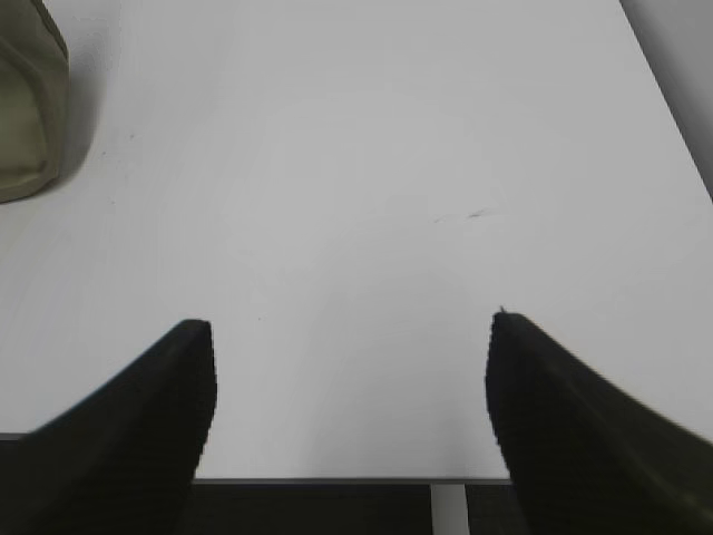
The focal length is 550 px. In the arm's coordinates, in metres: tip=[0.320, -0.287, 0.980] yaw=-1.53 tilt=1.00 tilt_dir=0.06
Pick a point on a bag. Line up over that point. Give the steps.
Bag: pixel (33, 47)
Going straight down, the gripper lands at: (356, 492)
Error right in the picture ≈ -0.174 m
Error up in the picture ≈ 0.215 m
Picture right, in the arm's axes = (cos(yaw), sin(yaw)) = (cos(-1.53), sin(-1.53)) = (0.041, -0.999)
Picture up, in the arm's axes = (-sin(yaw), cos(yaw)) = (0.999, 0.041)
Move = error right · picture right + error up · picture up = -0.174 · (0.041, -0.999) + 0.215 · (0.999, 0.041) = (0.208, 0.183) m
Target = tip + move = (0.320, -0.287) + (0.208, 0.183) = (0.528, -0.104) m
Distance to move = √(0.208² + 0.183²) = 0.277 m
Lined up before moving (within 0.02 m)? 0.277 ≥ 0.02, so no
